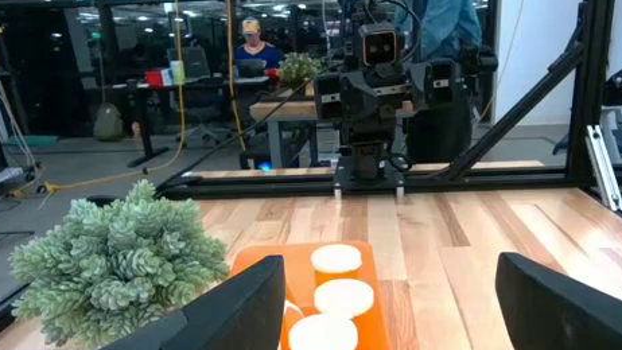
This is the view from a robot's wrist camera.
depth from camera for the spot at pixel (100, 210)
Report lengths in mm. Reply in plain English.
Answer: 347 millimeters, roughly.
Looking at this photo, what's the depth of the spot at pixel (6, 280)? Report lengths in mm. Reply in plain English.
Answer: It's roughly 2556 millimeters from the lens.
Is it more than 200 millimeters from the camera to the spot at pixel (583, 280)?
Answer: Yes.
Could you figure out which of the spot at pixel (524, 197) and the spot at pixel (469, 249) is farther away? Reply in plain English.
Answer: That would be the spot at pixel (524, 197).
